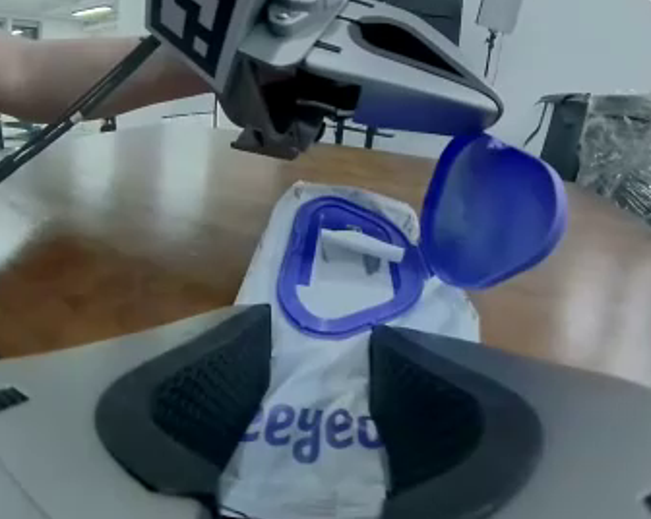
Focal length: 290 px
How far is the spot at pixel (181,225) to the spot at pixel (460,14) (inches)? Round it. Just the number.

80

depth from camera for the spot at pixel (181,225)
I need it in inches. Round it. Just the number.

9

distance camera the spot at pixel (460,14)
I need it in inches. Round it. Just the number.

51

Any idea how far the spot at pixel (247,183) is from the spot at pixel (450,122) (inches)? Round it. Just the number.

10

